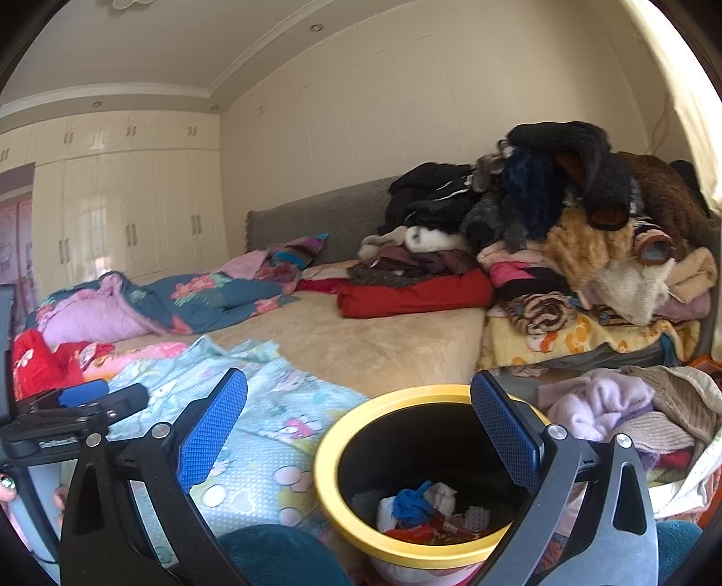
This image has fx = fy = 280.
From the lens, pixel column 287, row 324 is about 95 cm away.
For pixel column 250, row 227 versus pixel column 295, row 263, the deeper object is pixel column 250, row 227.
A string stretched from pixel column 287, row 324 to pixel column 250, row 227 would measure 178 cm.
